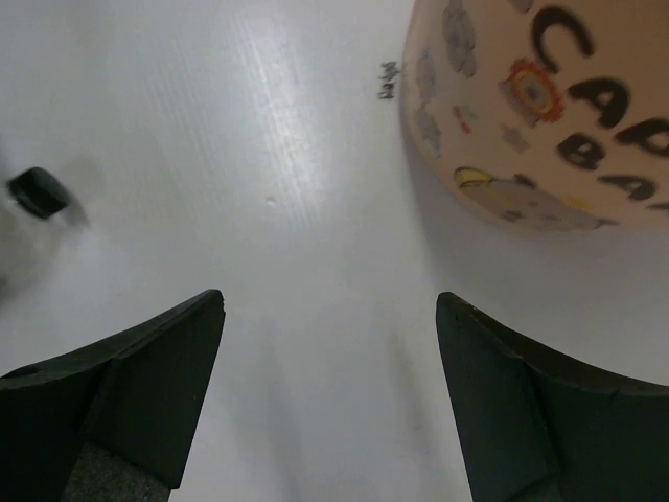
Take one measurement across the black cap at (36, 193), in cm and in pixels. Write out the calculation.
Real size ≈ 2.5 cm
Edge pixels: (23, 206), (54, 178)
Apparent size = √((54 − 23)² + (206 − 178)²) = 42 px
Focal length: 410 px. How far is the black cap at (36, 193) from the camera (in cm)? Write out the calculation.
Distance = focal length × real size ÷ apparent size = 410 × 2.5 ÷ 42 = 24.4 cm
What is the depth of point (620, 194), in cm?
14.8
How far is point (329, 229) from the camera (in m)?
0.295
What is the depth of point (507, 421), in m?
0.084
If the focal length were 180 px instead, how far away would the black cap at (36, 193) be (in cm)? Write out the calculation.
Distance = focal length × real size ÷ apparent size = 180 × 2.5 ÷ 42 = 10.7 cm
